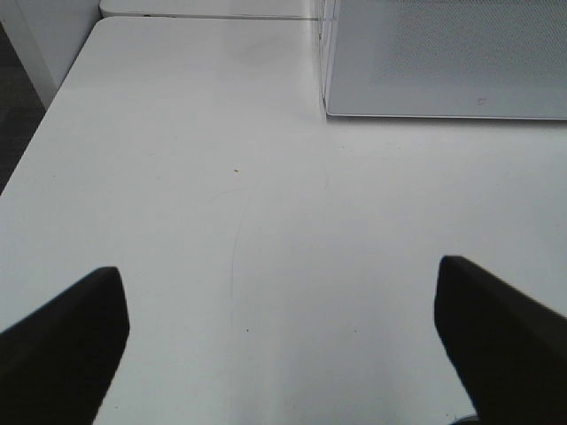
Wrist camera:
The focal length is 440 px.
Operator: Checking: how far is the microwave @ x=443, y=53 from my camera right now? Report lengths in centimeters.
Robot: Approx. 46cm.
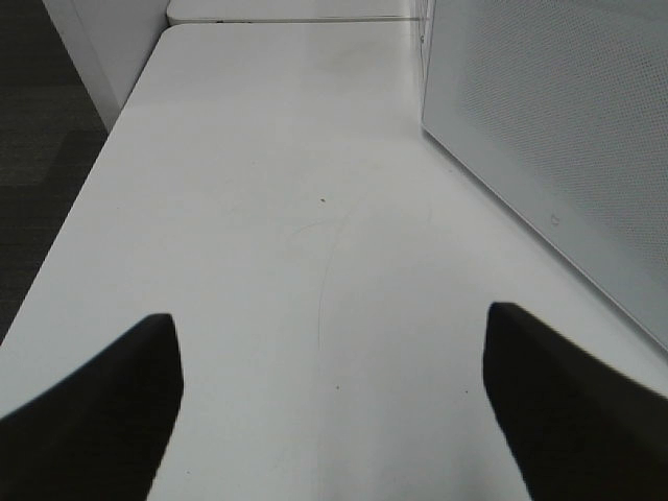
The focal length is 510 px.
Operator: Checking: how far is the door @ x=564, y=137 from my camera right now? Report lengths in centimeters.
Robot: Approx. 37cm.
